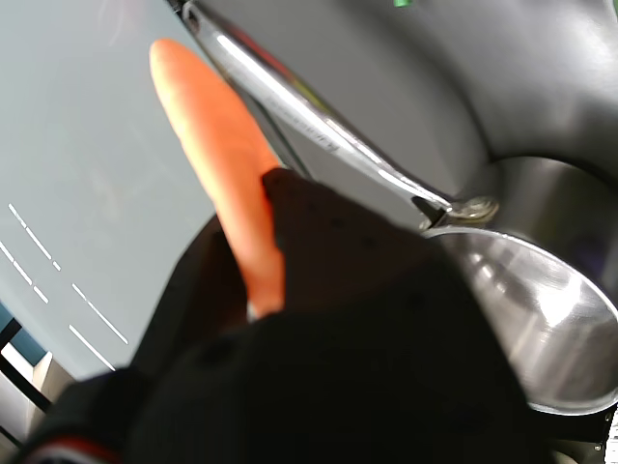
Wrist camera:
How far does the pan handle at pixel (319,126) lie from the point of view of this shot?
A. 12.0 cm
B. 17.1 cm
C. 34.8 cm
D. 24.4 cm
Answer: D.
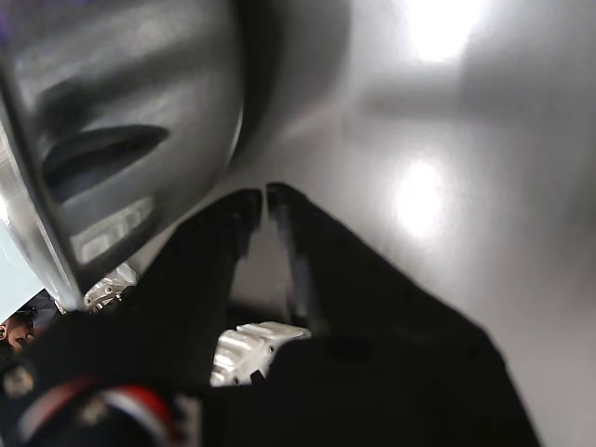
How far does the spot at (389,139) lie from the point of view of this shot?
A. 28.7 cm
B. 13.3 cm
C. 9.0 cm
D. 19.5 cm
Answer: B.
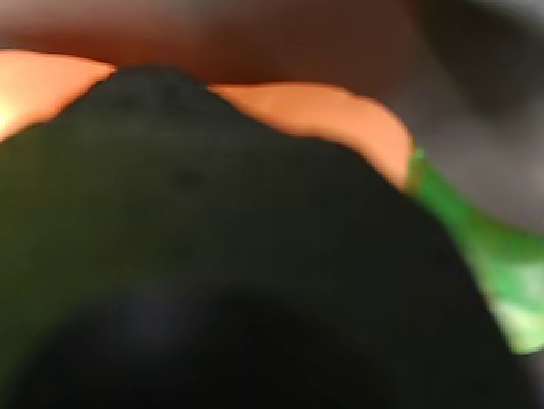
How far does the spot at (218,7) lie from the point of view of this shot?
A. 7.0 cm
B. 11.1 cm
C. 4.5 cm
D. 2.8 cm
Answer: B.
